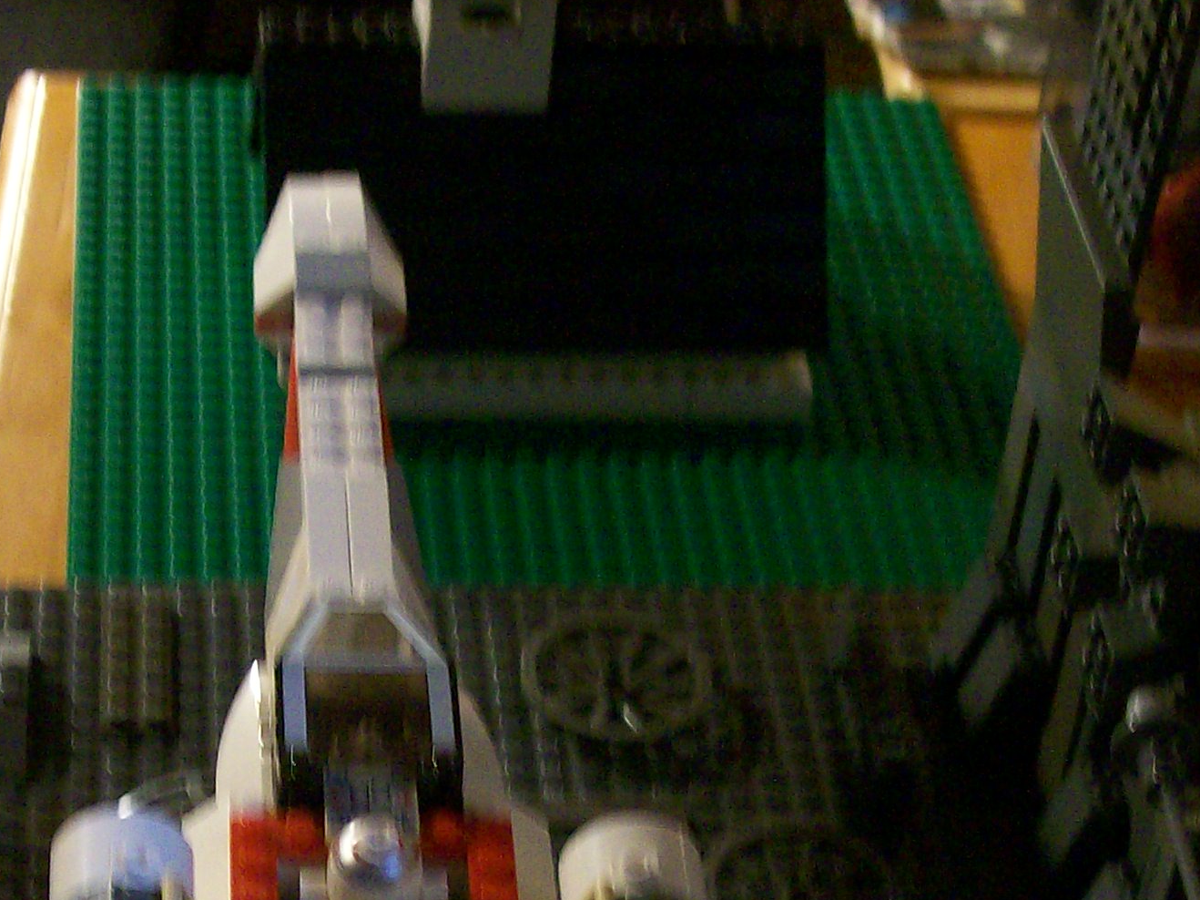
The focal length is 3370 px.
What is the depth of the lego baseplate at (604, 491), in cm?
89.9
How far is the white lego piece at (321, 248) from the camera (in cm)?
72.7
